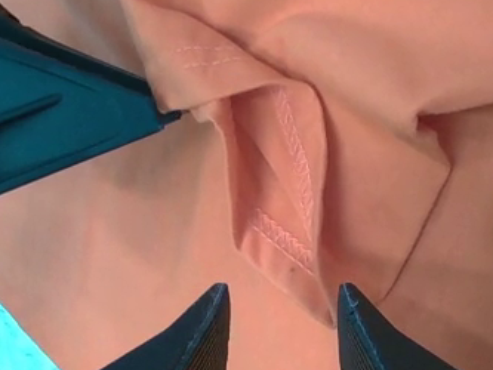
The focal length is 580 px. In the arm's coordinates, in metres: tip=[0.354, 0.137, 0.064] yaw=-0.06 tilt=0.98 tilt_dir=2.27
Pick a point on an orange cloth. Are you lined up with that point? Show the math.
Orange cloth: at (467, 80)
Where the gripper would land, going straight down: (383, 262)
Error right in the picture ≈ 0.028 m
Error up in the picture ≈ 0.054 m
Picture right, in the arm's axes = (cos(yaw), sin(yaw)) = (cos(-0.06), sin(-0.06)) = (0.998, -0.060)
Picture up, in the arm's axes = (-sin(yaw), cos(yaw)) = (0.060, 0.998)
Move = error right × picture right + error up × picture up = 0.028 × (0.998, -0.060) + 0.054 × (0.060, 0.998) = (0.031, 0.052) m
Target = tip + move = (0.354, 0.137) + (0.031, 0.052) = (0.385, 0.189) m
Length of the move = √(0.031² + 0.052²) = 0.061 m
Lined up (within 0.02 m)? 0.061 ≥ 0.02, so no
